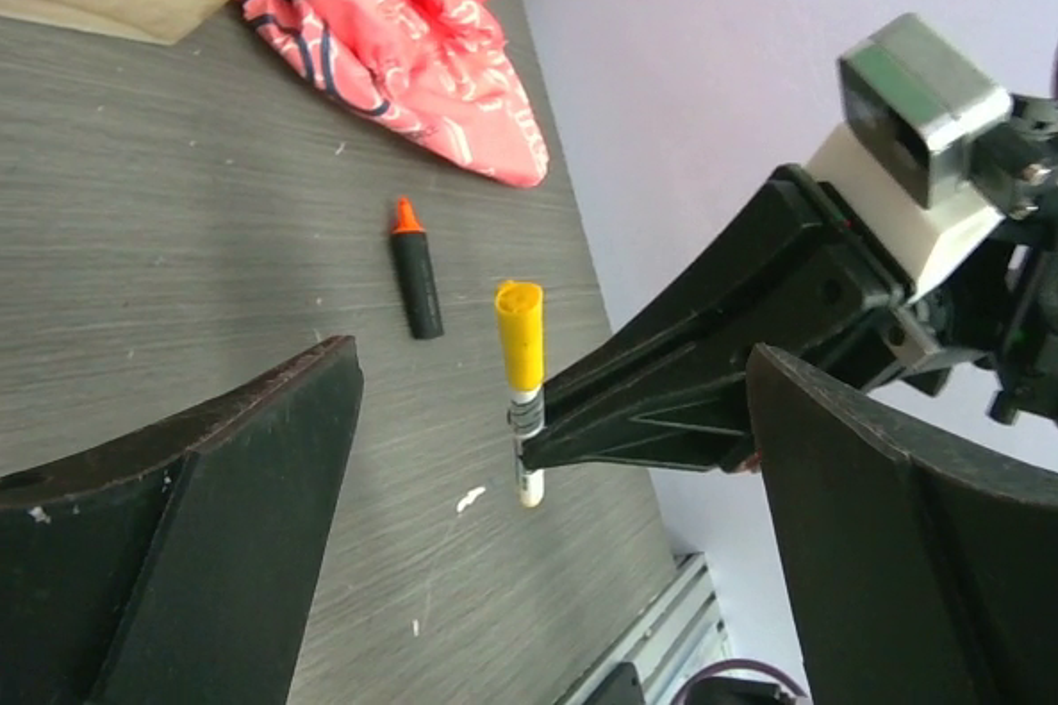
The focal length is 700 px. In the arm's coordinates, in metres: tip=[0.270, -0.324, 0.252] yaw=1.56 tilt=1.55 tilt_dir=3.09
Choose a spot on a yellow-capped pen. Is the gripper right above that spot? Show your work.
Yellow-capped pen: pixel (516, 298)
Going straight down, the gripper lands at: (12, 533)
Error right in the picture ≈ 0.009 m
Error up in the picture ≈ 0.027 m
Picture right, in the arm's axes = (cos(yaw), sin(yaw)) = (cos(1.56), sin(1.56)) = (0.011, 1.000)
Picture up, in the arm's axes = (-sin(yaw), cos(yaw)) = (-1.000, 0.011)
Move = error right · picture right + error up · picture up = 0.009 · (0.011, 1.000) + 0.027 · (-1.000, 0.011) = (-0.027, 0.009) m
Goal = tip + move = (0.270, -0.324) + (-0.027, 0.009) = (0.243, -0.315) m
Length of the move = √((-0.027)² + 0.009²) = 0.028 m
Lined up (within 0.02 m)? 0.028 ≥ 0.02, so no
